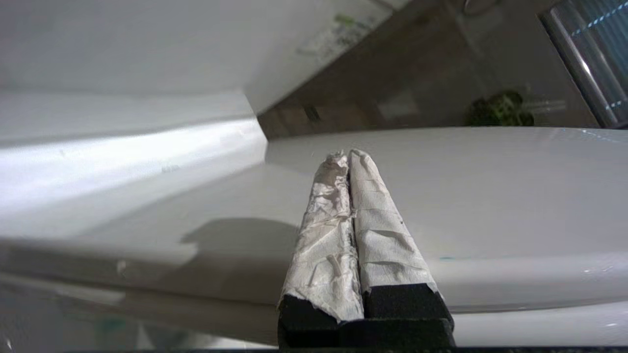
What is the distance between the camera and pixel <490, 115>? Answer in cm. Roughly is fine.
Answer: 142 cm
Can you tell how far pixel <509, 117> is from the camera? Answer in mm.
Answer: 1387 mm
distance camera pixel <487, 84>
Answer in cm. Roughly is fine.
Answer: 135 cm
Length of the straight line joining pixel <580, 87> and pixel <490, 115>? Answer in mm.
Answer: 330 mm
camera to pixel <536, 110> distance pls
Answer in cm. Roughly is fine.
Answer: 135 cm
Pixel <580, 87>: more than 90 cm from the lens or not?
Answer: yes
